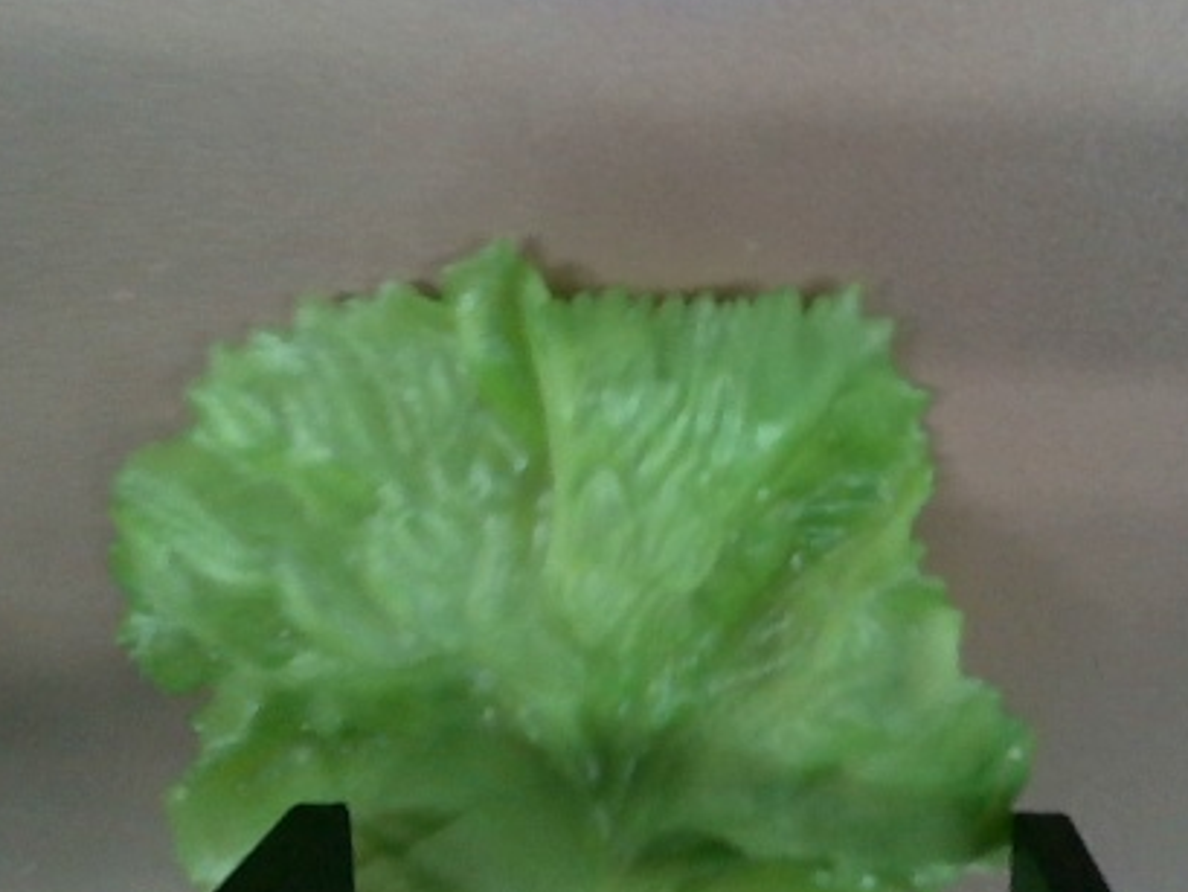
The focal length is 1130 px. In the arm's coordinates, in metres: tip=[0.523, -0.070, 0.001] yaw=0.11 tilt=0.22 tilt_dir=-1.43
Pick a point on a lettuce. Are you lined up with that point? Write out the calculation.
Lettuce: at (541, 576)
Where the gripper would land: (691, 838)
Error right in the picture ≈ -0.017 m
Error up in the picture ≈ 0.048 m
Picture right, in the arm's axes = (cos(yaw), sin(yaw)) = (cos(0.11), sin(0.11)) = (0.994, 0.110)
Picture up, in the arm's axes = (-sin(yaw), cos(yaw)) = (-0.110, 0.994)
Move = error right × picture right + error up × picture up = -0.017 × (0.994, 0.110) + 0.048 × (-0.110, 0.994) = (-0.022, 0.046) m
Target = tip + move = (0.523, -0.070) + (-0.022, 0.046) = (0.501, -0.024) m
Length of the move = √((-0.022)² + 0.046²) = 0.051 m
Lined up (within 0.02 m)? 0.051 ≥ 0.02, so no
